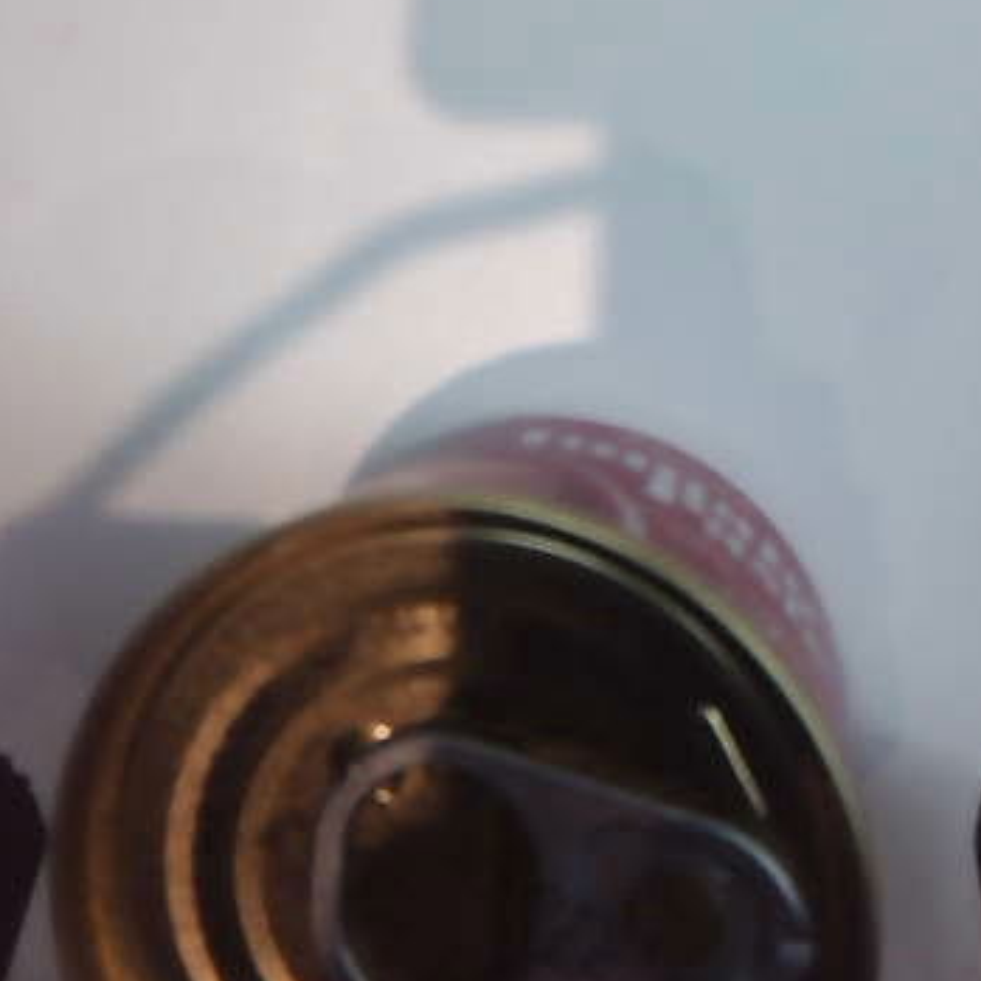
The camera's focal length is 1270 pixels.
### Along the gripper frame's vertical axis, how far is the can from where the gripper points? Don't use digits.
Sixteen millimetres up

### Along the viewing direction, how far away is the can? Don't use digits.
Eighty-three millimetres

